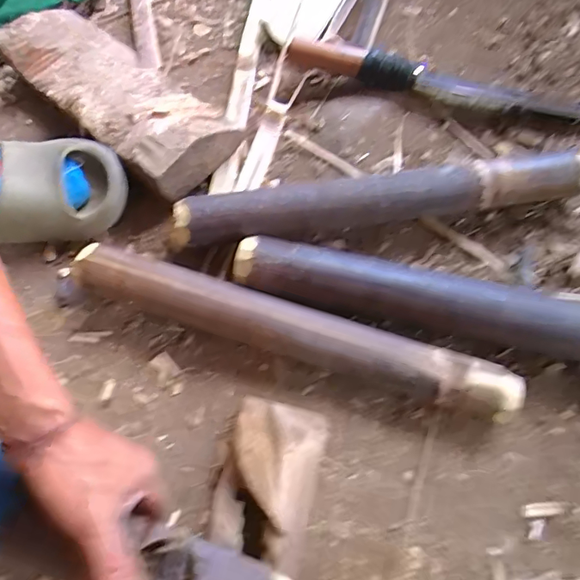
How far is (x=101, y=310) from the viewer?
0.454 m

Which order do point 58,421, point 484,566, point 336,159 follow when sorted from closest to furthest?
point 58,421 → point 484,566 → point 336,159

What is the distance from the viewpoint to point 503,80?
550 millimetres

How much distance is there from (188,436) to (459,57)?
51.6 centimetres

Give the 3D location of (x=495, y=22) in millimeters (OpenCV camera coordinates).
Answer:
(247, -321, 566)

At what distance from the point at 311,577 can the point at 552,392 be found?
247 mm

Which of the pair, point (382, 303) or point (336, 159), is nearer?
point (382, 303)

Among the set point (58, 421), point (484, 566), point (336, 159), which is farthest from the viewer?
point (336, 159)

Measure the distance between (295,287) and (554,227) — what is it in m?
0.264

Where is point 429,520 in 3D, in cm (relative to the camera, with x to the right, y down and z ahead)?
(10.7, 17.7, 38.5)

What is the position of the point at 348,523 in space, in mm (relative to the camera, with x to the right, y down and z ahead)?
(45, 181, 386)

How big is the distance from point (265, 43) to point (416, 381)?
427 mm

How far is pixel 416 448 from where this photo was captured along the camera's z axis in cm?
40.5

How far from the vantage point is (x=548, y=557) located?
37.9 cm

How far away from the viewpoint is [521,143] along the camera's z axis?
502 millimetres

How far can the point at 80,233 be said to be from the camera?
1.535 ft

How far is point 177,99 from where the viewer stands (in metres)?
0.486

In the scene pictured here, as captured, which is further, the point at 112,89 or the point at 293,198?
the point at 112,89

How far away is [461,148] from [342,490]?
14.13 inches

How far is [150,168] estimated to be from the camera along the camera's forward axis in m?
0.434

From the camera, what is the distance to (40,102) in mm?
537

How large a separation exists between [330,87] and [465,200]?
0.684ft
